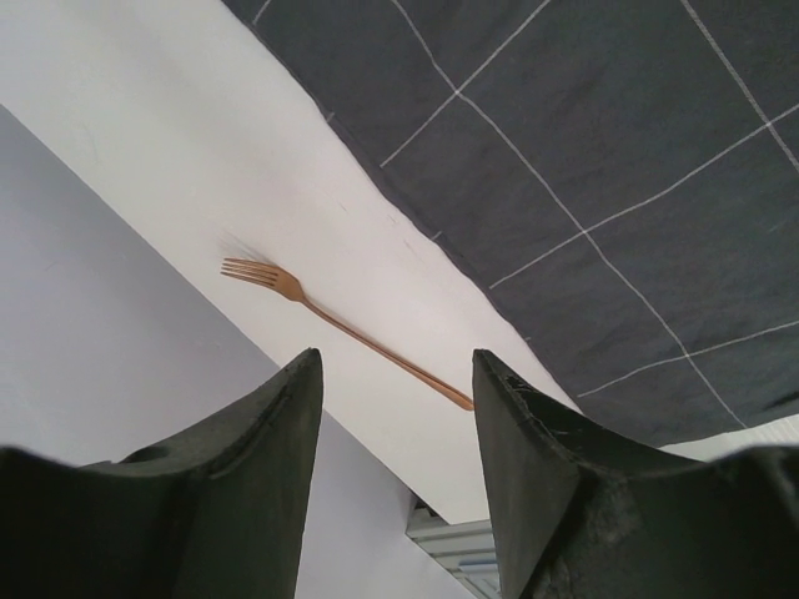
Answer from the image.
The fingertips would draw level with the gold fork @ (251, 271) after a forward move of 6.6 in.
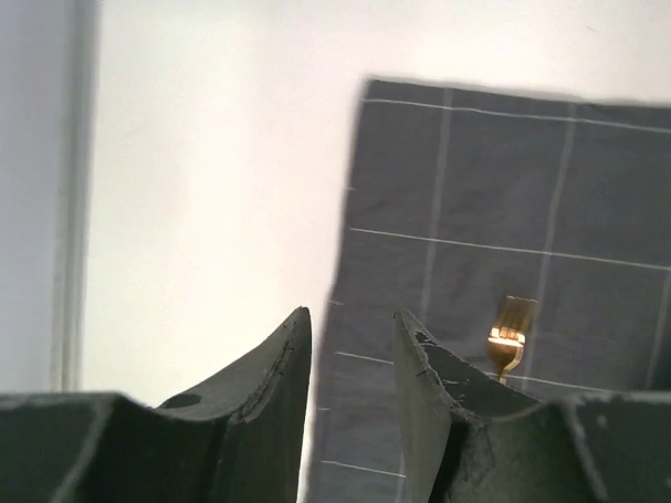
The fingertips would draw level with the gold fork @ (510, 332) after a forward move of 3.4 in.
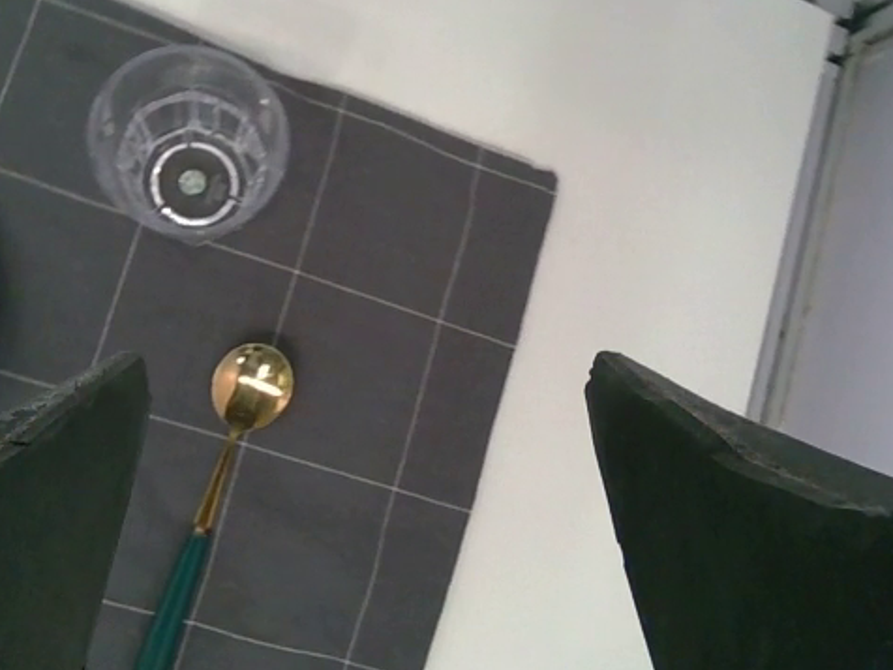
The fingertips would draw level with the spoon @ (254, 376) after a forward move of 4.6 in.
